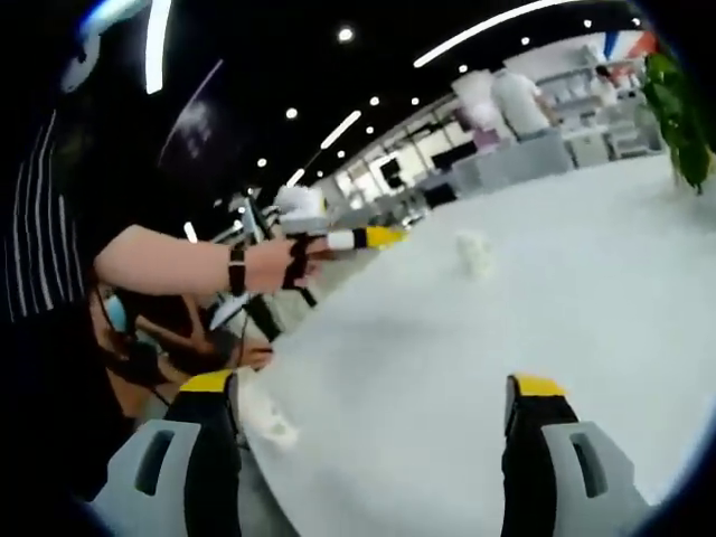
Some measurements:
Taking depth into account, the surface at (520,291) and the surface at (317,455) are 14 inches apart.
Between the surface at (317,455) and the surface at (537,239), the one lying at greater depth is the surface at (537,239).
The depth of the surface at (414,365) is 11 inches.
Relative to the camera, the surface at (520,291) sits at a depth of 12 inches.
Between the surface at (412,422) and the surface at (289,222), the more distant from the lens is the surface at (289,222).
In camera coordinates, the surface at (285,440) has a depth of 9 inches.
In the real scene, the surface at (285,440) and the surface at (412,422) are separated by 6 inches, point to point.
